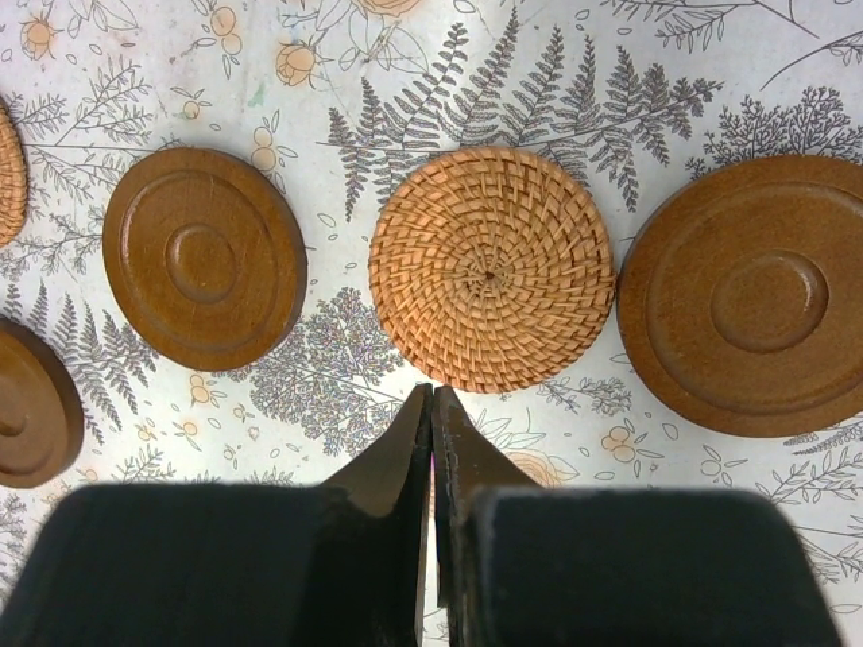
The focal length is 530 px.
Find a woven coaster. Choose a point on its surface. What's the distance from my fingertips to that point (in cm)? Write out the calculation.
Where the fingertips would meet: at (433, 395), depth ≈ 14.9 cm
Woven coaster: at (490, 263), depth ≈ 22.5 cm
Forward = object depth − fingertip depth = 22.5 − 14.9 = 7.6 cm
Right of the fingertips ≈ 2.4 cm
Down from the fingertips ≈ -4.7 cm
Straight-line distance = √(forward² + right² + down²) = √(7.6² + 2.4² + (-4.7)²) = 9.3 cm
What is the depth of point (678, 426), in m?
0.230
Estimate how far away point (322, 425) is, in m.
0.274
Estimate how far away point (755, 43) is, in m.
0.188
